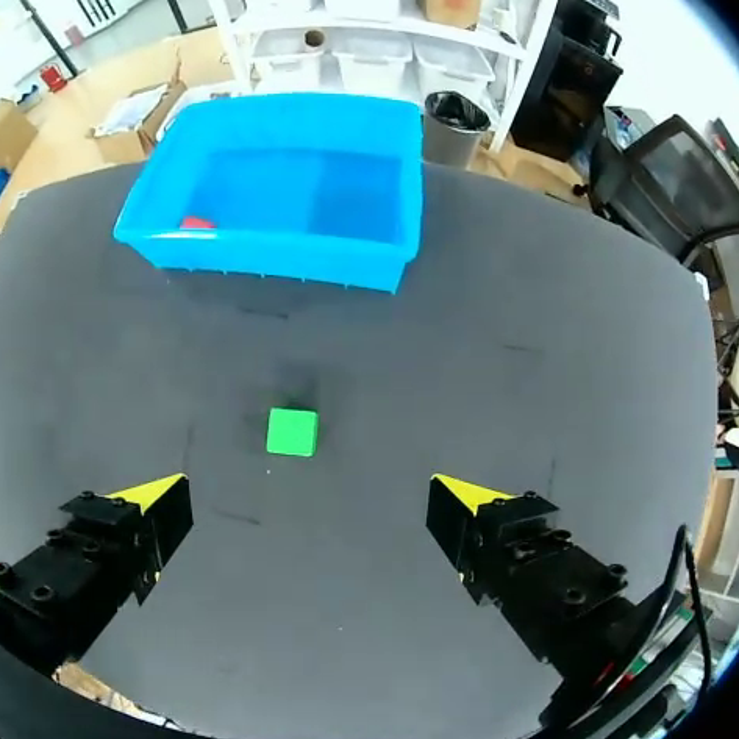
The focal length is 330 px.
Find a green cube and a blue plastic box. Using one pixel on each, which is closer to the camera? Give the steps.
Green cube: pixel (291, 436), depth ≈ 20.6 cm
Blue plastic box: pixel (299, 186), depth ≈ 27.4 cm
Depths: 20.6 < 27.4
Answer: green cube
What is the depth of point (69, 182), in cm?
31.6
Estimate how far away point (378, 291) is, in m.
0.250
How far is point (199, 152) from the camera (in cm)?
27.6
